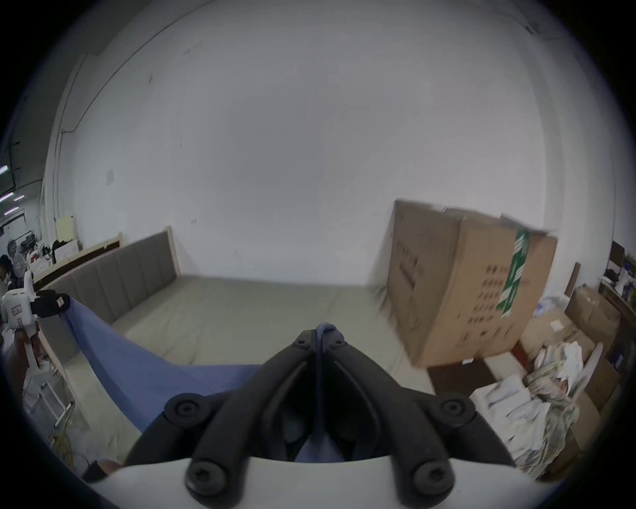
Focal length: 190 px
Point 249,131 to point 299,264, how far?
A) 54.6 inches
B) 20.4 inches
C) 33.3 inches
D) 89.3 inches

C

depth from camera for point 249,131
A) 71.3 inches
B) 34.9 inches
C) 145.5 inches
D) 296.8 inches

B

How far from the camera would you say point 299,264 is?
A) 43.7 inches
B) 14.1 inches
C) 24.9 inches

A

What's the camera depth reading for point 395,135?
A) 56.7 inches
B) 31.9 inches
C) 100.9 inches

B

